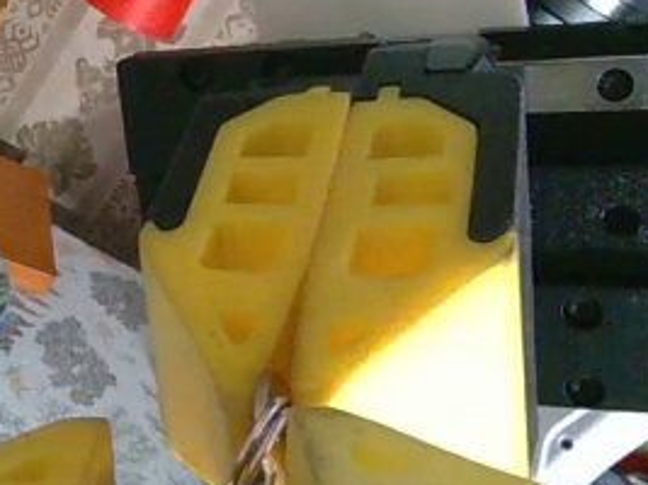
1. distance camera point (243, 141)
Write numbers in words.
Six inches.
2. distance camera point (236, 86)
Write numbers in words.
Seven inches.
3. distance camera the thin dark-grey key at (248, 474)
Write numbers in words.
Four inches.
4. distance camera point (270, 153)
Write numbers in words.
Six inches.
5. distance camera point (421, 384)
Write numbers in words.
Four inches.
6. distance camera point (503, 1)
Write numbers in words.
Seven inches.
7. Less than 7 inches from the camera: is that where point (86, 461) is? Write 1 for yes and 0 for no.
1
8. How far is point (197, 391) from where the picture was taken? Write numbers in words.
Five inches.
